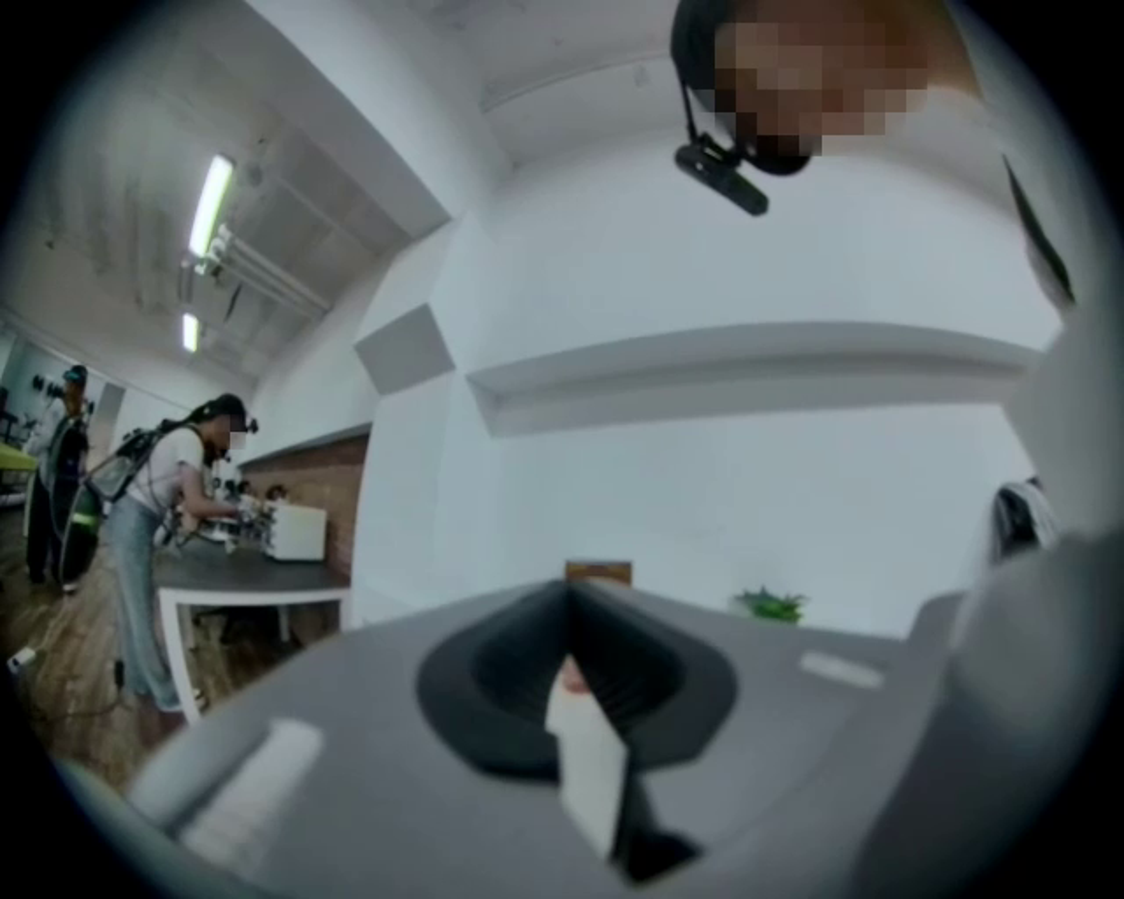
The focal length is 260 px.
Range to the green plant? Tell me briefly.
419 millimetres, roughly.
